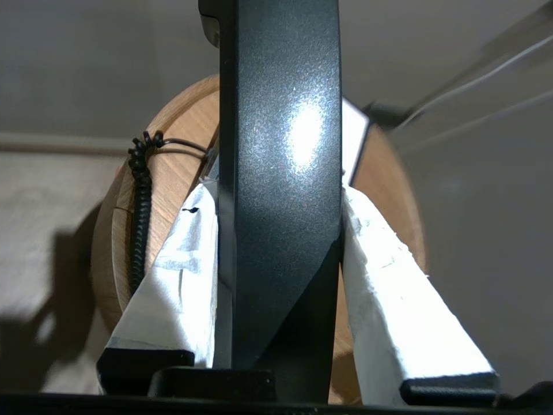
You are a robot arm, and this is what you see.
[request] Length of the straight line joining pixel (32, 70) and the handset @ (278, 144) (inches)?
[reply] about 21.6 inches
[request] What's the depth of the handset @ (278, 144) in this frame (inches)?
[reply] about 4.7 inches
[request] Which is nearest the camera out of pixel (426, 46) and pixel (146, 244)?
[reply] pixel (146, 244)
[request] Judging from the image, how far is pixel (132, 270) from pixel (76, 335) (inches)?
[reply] about 25.2 inches
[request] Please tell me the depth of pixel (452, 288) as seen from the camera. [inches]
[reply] about 44.5 inches
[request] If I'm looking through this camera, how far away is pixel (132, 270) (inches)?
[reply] about 12.5 inches
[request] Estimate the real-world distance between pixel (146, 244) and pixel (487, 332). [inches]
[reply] about 41.0 inches
